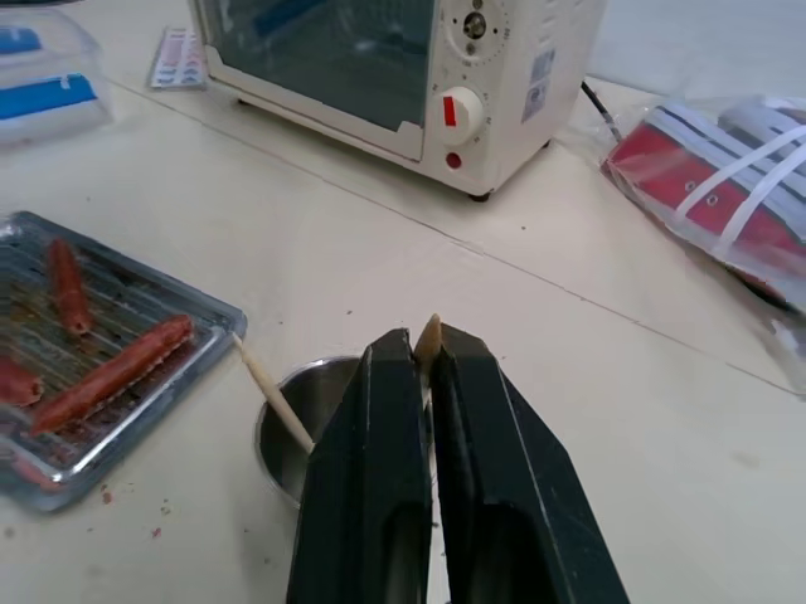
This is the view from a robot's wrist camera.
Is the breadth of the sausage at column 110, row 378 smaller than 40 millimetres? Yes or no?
yes
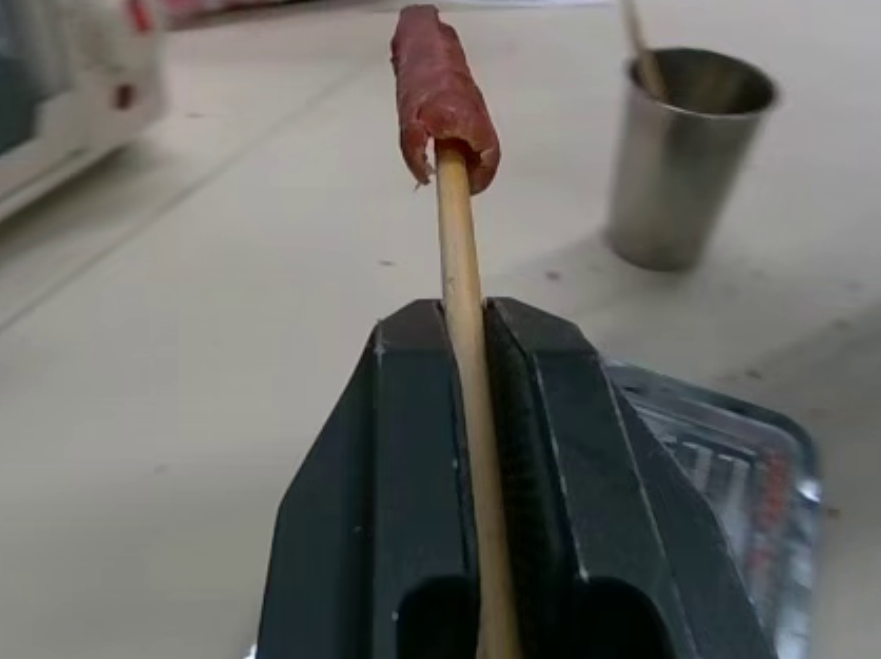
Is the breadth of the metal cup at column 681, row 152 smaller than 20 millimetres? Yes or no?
no
